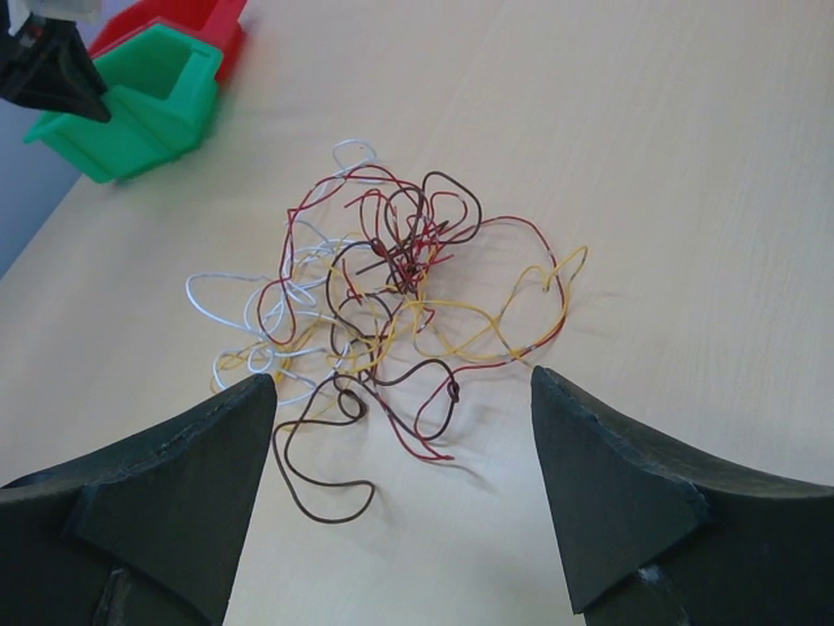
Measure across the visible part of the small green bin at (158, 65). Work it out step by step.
Real size ≈ 18.7 cm
Edges: (81, 169), (205, 43)
Size in the image = √((205 - 81)² + (169 - 43)²) = 177 px
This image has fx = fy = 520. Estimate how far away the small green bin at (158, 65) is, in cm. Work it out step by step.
Depth = focal length · real size / size in the image = 520 · 18.7 / 177 = 54.9 cm
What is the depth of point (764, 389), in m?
0.212
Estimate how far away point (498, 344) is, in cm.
27.6
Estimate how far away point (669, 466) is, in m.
0.078
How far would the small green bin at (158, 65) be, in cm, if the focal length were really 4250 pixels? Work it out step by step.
Depth = focal length · real size / size in the image = 4250 · 18.7 / 177 = 449.0 cm
